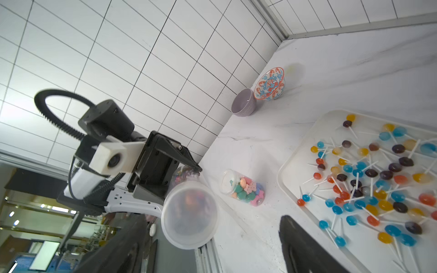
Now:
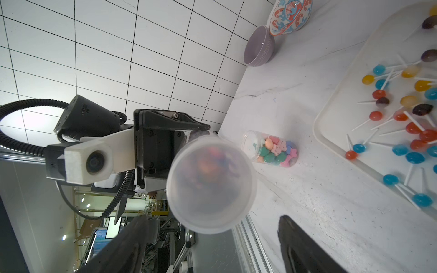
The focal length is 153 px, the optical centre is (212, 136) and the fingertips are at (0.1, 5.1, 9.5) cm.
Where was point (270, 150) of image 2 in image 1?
[243, 188]
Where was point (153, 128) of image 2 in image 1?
[161, 151]
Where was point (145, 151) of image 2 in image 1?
[147, 165]
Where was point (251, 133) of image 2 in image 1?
[230, 171]
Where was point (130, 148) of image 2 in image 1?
[136, 157]
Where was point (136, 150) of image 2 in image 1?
[139, 160]
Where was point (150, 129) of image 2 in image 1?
[158, 150]
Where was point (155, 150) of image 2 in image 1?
[154, 167]
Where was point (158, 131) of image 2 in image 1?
[163, 154]
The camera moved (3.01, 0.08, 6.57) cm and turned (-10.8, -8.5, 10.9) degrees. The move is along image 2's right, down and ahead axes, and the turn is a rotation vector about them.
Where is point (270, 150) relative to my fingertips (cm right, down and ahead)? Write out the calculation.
Match in image 1: (243, 188)
Lens distortion: small
Corrected for the turn = (243, 188) rotated by (10.8, 8.5, -10.9) degrees = (272, 150)
Shift in x = 272 - 270 = 2 px, too small to triangulate
Depth by eye ≈ 32.8 cm
Right of the camera ≈ 12.5 cm
Down from the camera ≈ 2.8 cm
Offset = (right, down, depth) - fingertips = (12.5, 2.8, 32.8) - (0.1, 5.1, 9.5) = (12.4, -2.3, 23.3) cm
Between the fingers? no
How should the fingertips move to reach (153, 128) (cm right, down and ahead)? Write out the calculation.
Match in image 1: (161, 151)
Lens distortion: small
Corrected for the turn = (161, 151) rotated by (10.8, 8.5, -10.9) degrees = (186, 129)
Shift in x = 186 - 153 = 33 px
Pixels from centre = 186 - 212 = -26 px
Depth = (focal length * move right - pixels from centre * move ahead) / shift = (153 * 3.01 - (-26) * 6.57) / 33 = (460.53 - (-170.82)) / 33 = 631.35 / 33 = 19.1 cm
Right of the camera = (x - centre x) * depth / focal length = (153 - 212) * 19.1 / 153 = -7.4 cm
Down from the camera = (y - centre y) * depth / focal length = (128 - 136) * 19.1 / 153 = -1.0 cm
Offset = (right, down, depth) - fingertips = (-7.4, -1.0, 19.1) - (0.1, 5.1, 9.5) = (-7.5, -6.1, 9.6) cm
Between the fingers? no
